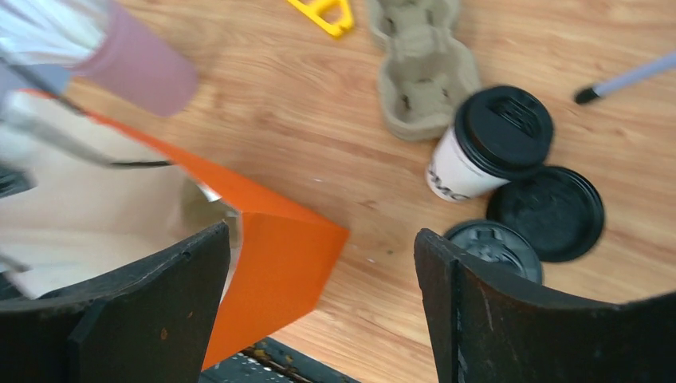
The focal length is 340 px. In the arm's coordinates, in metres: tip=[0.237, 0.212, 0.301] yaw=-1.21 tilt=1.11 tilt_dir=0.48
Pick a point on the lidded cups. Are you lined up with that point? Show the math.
Lidded cups: at (496, 136)
Where the gripper would land if lowered straight down: (389, 252)
Error right in the picture ≈ 0.107 m
Error up in the picture ≈ 0.090 m
Picture right, in the arm's axes = (cos(yaw), sin(yaw)) = (cos(-1.21), sin(-1.21)) = (0.353, -0.936)
Picture up, in the arm's axes = (-sin(yaw), cos(yaw)) = (0.936, 0.353)
Move = error right × picture right + error up × picture up = 0.107 × (0.353, -0.936) + 0.090 × (0.936, 0.353) = (0.122, -0.068) m
New position = tip + move = (0.237, 0.212) + (0.122, -0.068) = (0.359, 0.144) m
Length of the move = √(0.122² + (-0.068)²) = 0.140 m
Lined up (within 0.02 m)? 0.140 ≥ 0.02, so no
